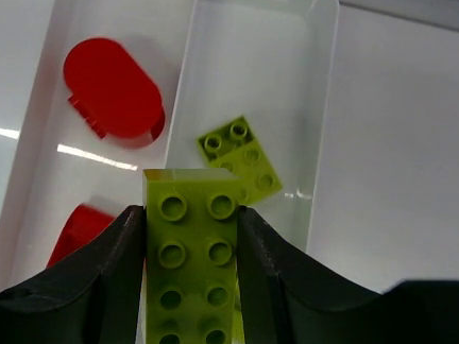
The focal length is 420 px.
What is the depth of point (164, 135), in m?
0.25
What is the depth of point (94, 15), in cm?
26.4
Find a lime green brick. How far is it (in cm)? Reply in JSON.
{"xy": [193, 271], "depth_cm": 13.9}
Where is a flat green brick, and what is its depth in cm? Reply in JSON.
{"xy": [238, 157], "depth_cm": 23.0}
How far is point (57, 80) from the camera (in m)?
0.26
